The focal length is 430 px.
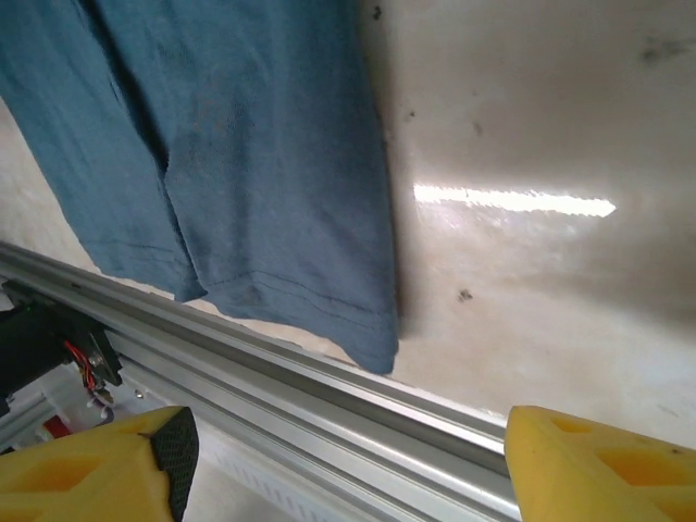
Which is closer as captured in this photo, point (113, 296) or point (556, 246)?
point (556, 246)

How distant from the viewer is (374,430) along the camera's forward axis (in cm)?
19.8

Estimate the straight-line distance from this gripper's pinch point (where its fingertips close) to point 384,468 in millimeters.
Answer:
128

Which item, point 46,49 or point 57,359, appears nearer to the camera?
point 46,49

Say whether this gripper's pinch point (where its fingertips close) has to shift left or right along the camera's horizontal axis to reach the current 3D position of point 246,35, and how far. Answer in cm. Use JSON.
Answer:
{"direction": "left", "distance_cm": 3.2}

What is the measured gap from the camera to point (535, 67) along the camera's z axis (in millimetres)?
92

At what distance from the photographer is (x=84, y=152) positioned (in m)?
0.224

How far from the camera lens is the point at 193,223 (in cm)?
16.9

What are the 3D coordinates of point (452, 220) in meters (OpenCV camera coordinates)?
(0.030, -0.013, 0.122)

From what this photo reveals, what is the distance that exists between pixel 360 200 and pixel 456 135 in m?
0.033

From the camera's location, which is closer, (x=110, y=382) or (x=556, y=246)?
(x=556, y=246)

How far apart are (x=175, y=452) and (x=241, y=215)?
0.097m

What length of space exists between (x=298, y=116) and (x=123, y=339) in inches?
11.56

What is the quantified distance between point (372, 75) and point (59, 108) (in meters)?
0.188

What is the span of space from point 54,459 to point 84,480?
0.51 inches

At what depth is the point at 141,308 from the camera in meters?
0.291

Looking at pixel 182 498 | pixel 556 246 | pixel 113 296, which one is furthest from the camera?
pixel 113 296

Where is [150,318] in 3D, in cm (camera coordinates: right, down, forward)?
(-13.4, 3.6, 28.9)

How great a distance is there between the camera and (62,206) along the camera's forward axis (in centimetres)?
25.8

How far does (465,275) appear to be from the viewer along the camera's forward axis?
0.421ft

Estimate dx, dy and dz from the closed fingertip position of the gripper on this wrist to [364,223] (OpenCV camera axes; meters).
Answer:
(0.004, -0.048, 0.036)

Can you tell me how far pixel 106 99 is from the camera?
18.4cm

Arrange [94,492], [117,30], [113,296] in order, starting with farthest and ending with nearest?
[113,296] → [117,30] → [94,492]

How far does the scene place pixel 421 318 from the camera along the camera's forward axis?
146mm

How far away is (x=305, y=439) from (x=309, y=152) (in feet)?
0.565

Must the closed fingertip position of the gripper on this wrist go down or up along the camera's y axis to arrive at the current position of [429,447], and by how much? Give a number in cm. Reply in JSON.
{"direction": "down", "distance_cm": 4.4}

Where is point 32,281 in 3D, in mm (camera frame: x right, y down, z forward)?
(-300, 15, 402)
